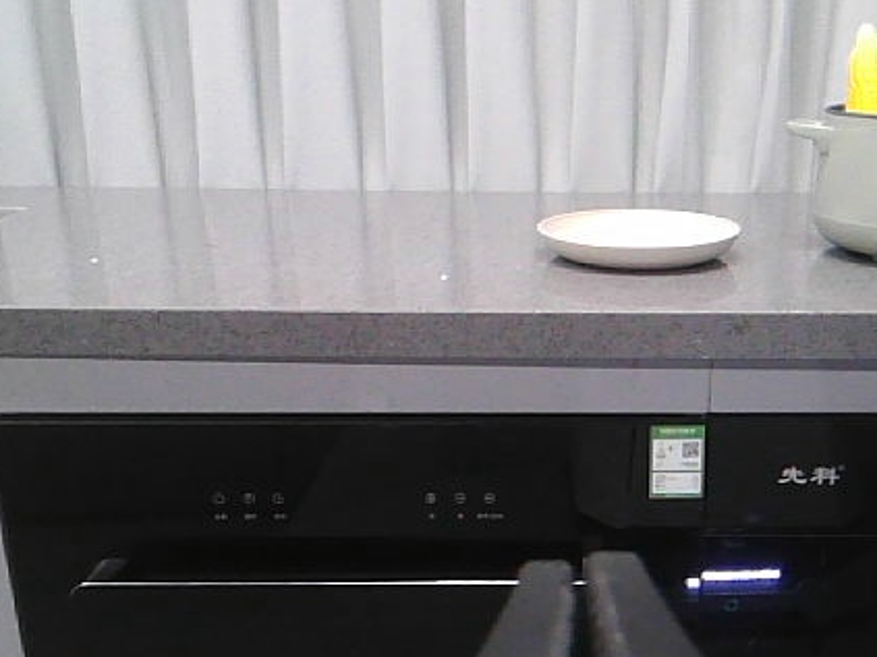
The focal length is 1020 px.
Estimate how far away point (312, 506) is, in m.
0.858
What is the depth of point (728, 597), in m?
0.885
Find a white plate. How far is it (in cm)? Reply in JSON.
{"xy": [583, 245], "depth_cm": 91.8}
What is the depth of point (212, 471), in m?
0.846
